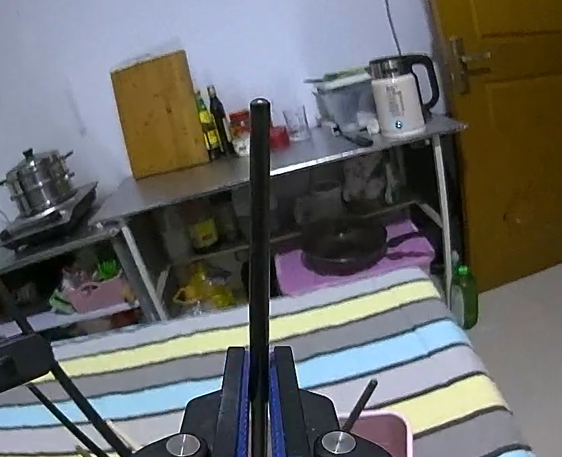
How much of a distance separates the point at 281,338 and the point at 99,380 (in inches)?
10.63

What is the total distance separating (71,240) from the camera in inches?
48.06

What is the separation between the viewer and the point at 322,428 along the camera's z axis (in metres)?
0.08

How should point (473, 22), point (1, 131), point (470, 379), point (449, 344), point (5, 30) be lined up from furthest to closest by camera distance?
point (1, 131) → point (5, 30) → point (473, 22) → point (449, 344) → point (470, 379)

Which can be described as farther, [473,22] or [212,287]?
[212,287]

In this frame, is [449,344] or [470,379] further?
[449,344]

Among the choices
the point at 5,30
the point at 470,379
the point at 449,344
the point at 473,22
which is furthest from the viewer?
the point at 5,30

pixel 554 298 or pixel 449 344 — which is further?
pixel 554 298

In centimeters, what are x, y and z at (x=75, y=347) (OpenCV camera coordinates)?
(-34.5, 19.9, 63.7)

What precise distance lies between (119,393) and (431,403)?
392 mm

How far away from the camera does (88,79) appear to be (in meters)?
1.49

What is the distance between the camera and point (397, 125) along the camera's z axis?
1.22 m

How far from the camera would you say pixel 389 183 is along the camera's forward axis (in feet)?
5.25

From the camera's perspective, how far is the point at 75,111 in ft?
5.01

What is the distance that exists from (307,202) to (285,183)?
0.11 meters

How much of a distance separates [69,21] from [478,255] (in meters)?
1.84

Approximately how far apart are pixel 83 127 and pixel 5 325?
848mm

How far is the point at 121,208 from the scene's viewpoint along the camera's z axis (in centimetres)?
128.1

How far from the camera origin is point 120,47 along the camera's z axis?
146.0 cm

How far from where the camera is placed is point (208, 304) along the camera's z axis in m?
1.60

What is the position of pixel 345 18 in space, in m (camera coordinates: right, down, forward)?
(0.259, -0.814, 1.499)

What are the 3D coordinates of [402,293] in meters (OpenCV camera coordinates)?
(0.171, 0.088, 0.573)

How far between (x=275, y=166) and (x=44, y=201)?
2.646 feet
